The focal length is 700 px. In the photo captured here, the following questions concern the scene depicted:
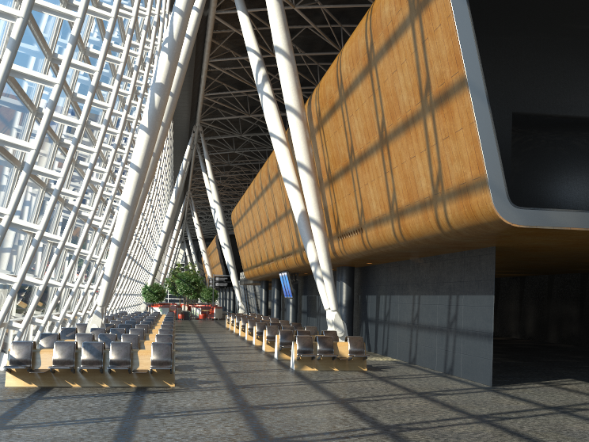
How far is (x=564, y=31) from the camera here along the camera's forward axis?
1776 centimetres

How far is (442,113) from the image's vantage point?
12.5 metres

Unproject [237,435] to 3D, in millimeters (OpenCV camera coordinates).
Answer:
(-758, 2816, 8934)

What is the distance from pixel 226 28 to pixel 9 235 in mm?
28530

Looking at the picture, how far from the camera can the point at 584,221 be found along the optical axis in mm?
11565

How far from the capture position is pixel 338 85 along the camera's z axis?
60.0ft

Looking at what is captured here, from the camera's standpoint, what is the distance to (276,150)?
2467 centimetres

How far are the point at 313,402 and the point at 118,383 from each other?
4163 mm

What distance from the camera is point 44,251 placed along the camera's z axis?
61.1ft

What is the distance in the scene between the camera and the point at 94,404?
11241mm

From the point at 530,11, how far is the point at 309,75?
35.9 meters

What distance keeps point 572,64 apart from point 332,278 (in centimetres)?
900

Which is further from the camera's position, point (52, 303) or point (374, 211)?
point (52, 303)

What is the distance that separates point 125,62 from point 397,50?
678 cm

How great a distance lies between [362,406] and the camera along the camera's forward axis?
457 inches

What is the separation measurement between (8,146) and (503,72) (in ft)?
39.6

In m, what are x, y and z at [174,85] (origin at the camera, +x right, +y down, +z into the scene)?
(-4.11, -4.59, 24.66)

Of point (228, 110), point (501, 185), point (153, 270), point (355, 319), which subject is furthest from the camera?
point (228, 110)

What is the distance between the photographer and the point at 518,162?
20.3 m

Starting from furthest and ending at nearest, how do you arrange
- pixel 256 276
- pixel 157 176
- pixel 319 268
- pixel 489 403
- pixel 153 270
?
pixel 153 270
pixel 256 276
pixel 157 176
pixel 319 268
pixel 489 403

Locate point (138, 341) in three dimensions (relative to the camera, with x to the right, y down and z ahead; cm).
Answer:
(-380, 290, 1667)

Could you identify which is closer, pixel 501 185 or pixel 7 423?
pixel 7 423

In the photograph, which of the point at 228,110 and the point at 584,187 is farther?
the point at 228,110
